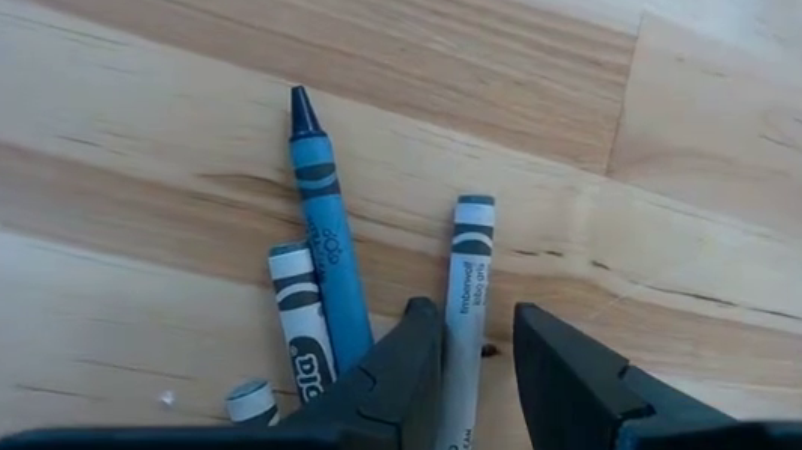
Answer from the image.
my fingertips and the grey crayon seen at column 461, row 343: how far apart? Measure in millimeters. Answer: 7
